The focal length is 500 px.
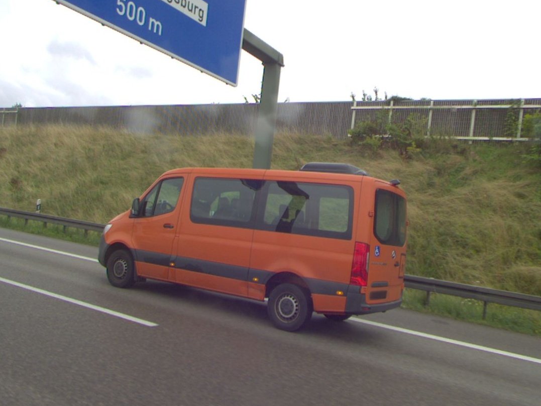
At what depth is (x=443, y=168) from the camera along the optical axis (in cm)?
2099

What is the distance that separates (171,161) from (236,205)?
2104cm

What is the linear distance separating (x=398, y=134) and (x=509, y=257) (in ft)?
32.1

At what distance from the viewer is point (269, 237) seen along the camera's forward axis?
296 inches

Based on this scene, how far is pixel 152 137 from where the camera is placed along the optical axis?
33363 millimetres

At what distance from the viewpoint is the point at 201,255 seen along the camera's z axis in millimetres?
8234

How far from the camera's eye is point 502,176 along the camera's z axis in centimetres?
1927

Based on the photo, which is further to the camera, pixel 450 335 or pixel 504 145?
pixel 504 145

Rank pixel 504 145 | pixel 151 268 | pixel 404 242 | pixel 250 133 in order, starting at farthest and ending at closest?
1. pixel 250 133
2. pixel 504 145
3. pixel 151 268
4. pixel 404 242

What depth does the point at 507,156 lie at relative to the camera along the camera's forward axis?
2084cm

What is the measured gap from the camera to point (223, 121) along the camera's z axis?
31808mm

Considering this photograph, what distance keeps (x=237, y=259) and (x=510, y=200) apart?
13246mm

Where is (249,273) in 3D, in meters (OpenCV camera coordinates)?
(-0.33, 1.06, 7.65)

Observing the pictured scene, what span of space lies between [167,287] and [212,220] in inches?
56.0

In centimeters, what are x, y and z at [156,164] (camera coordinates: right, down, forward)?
(-651, -211, 2877)

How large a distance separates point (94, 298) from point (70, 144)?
30343 millimetres

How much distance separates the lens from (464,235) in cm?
1615

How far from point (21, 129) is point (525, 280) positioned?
40279 mm

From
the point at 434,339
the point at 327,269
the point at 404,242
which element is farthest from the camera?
the point at 434,339

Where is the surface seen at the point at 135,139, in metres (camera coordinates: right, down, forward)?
(-8.90, -4.00, 33.29)

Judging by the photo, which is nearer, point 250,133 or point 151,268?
point 151,268

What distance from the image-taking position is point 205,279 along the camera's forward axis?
8140 millimetres

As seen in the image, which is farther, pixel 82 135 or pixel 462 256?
pixel 82 135
